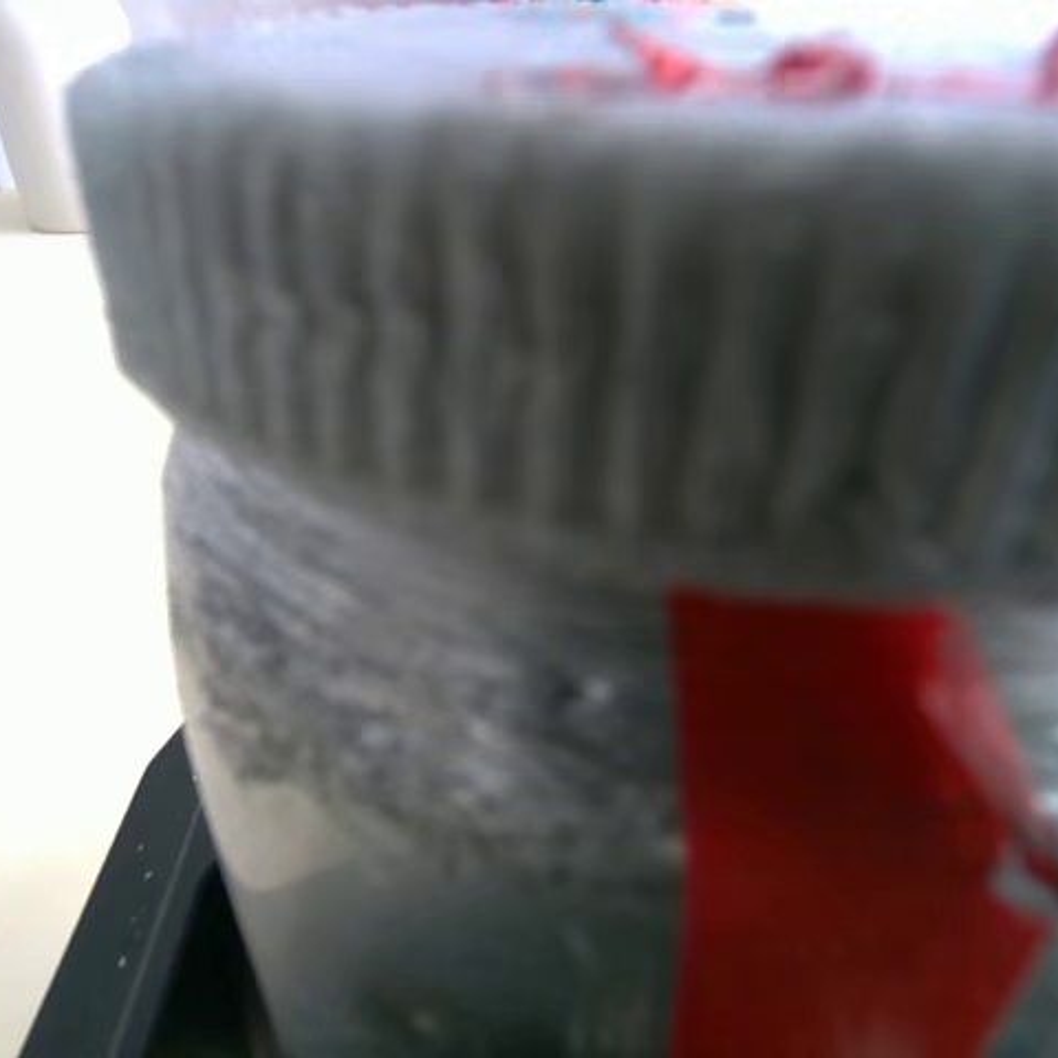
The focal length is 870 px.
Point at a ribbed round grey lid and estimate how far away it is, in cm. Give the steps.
Location: (862, 347)
Opposite edges: (615, 573), (663, 99)
Size in pixels = sqrt((663 - 615)**2 + (573 - 99)**2) = 476 px
Real size ~ 3.1 cm
Distance from the camera = focal length * real size / size in pixels = 870 * 3.1 / 476 = 5.7 cm
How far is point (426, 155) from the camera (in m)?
0.061
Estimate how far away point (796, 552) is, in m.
0.054
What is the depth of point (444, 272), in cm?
6.1
